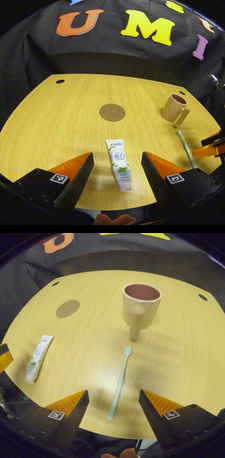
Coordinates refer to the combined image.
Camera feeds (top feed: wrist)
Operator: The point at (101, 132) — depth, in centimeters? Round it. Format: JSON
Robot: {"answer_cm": 28}
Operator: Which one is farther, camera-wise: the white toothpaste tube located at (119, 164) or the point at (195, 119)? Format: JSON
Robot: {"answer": "point at (195, 119)"}
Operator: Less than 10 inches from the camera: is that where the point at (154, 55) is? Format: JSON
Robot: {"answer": false}
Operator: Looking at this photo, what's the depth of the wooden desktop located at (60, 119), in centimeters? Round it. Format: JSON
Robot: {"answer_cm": 29}
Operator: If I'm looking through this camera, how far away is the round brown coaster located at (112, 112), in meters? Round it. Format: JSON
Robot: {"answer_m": 0.34}
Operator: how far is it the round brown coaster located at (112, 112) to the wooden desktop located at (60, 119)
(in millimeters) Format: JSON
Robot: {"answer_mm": 176}
